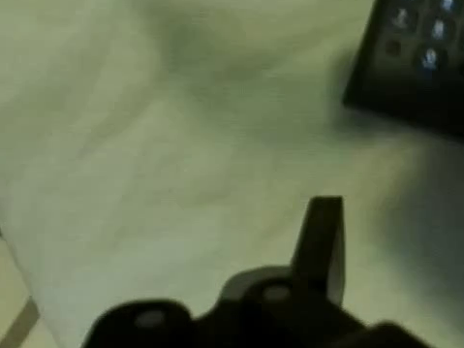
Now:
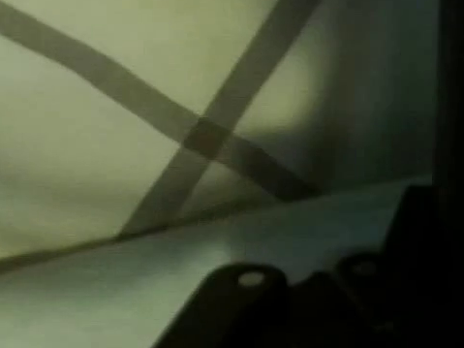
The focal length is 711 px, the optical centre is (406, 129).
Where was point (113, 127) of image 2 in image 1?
out of view
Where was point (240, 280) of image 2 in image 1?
on the gripper
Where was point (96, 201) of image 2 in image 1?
out of view
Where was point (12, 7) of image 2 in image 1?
out of view
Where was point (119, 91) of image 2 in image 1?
out of view
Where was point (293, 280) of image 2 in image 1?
on the gripper
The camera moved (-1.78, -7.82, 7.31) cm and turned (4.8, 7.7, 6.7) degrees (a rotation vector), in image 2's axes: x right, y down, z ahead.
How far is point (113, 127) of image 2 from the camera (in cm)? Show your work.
Same point in image 1: out of view, so can't triangulate
Depth ≈ 18.5 cm
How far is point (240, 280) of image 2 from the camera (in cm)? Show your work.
Same point in image 1: it moves with the camera, so can't triangulate
Depth ≈ 11.8 cm
